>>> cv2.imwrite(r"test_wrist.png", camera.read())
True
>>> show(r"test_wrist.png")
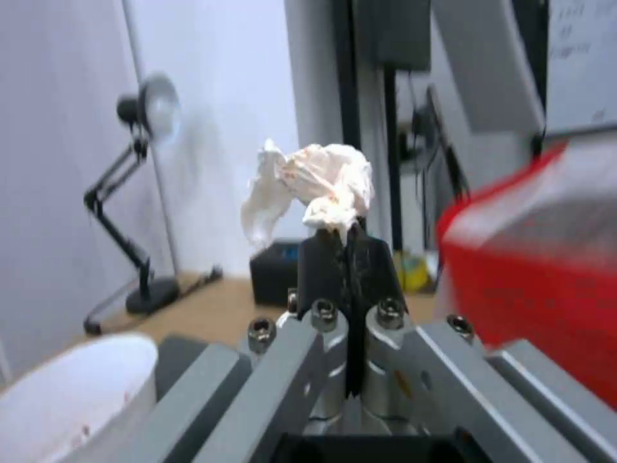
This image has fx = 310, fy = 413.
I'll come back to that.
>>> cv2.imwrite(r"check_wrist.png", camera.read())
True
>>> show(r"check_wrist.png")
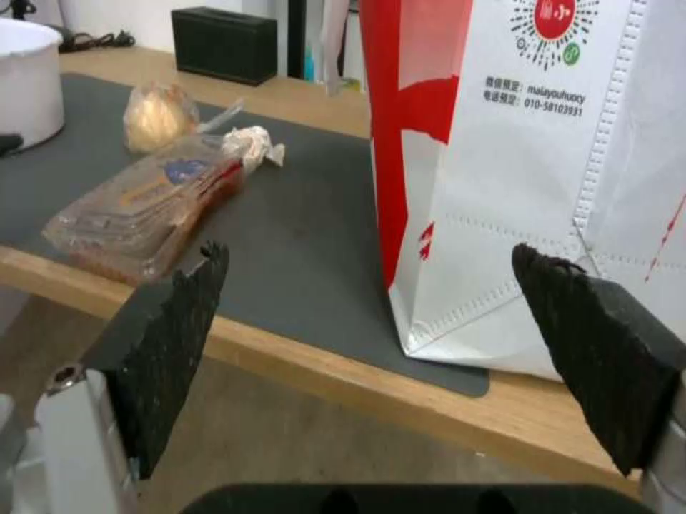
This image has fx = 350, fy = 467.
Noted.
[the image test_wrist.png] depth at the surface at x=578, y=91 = 214.4 centimetres
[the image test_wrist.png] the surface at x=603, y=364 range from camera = 9.2 centimetres
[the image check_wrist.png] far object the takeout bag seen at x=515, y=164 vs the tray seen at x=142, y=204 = the tray
